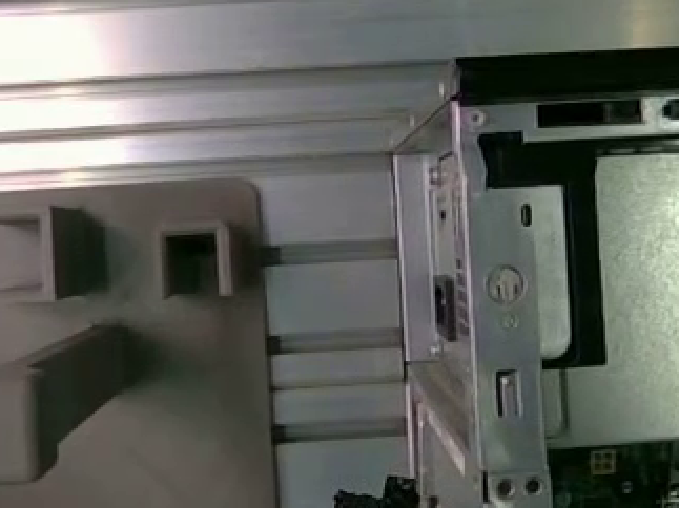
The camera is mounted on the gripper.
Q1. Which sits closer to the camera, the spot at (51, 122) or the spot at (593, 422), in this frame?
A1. The spot at (593, 422).

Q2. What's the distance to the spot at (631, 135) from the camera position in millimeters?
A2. 211 mm.

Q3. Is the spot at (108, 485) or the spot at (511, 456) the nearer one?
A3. The spot at (511, 456).

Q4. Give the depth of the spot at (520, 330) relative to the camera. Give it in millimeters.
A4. 207 mm.

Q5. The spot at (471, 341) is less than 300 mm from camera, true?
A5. Yes.

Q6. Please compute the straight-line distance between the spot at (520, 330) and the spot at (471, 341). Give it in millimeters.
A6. 12 mm.

